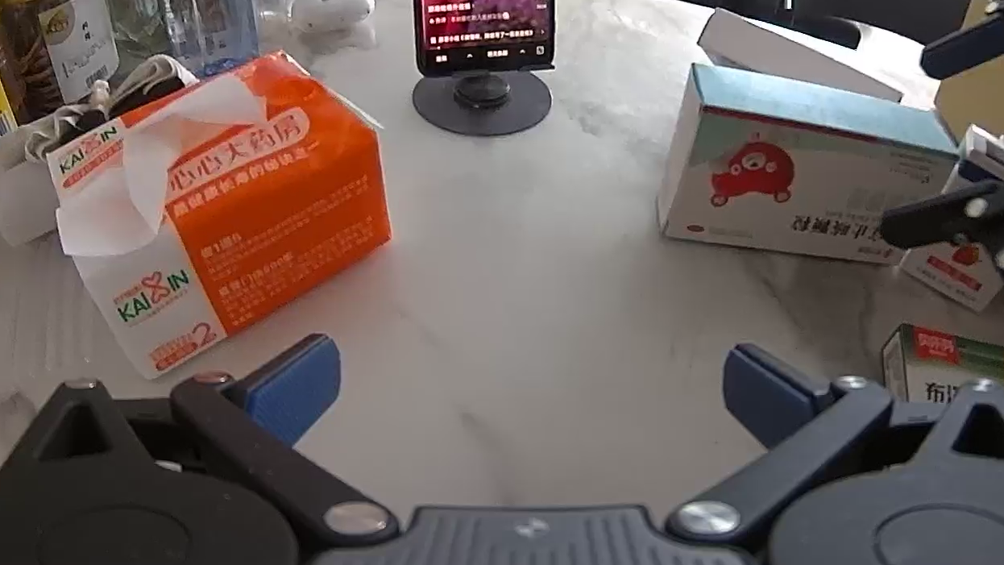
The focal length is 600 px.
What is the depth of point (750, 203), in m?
0.27
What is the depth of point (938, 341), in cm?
22.1
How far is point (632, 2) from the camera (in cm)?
51.2
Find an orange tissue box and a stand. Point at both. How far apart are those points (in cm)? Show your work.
Orange tissue box: at (203, 209), depth ≈ 18.3 cm
Stand: at (489, 103), depth ≈ 35.9 cm
Offset across the image ≈ 10.6 cm
Depth offset = 35.9 − 18.3 = 17.6 cm
Straight-line distance = √(offset across the image² + depth offset²) = √(10.6² + 17.6²) = 20.5 cm
